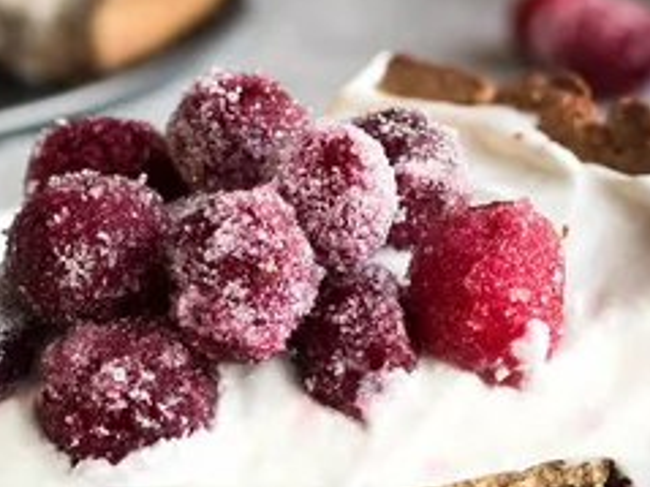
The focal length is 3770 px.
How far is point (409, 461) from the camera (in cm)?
38.0
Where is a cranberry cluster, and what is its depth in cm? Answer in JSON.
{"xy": [237, 267], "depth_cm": 37.2}
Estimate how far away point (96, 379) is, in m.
0.37
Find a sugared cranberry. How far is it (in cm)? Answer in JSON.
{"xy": [488, 292], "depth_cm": 37.6}
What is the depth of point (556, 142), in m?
0.42
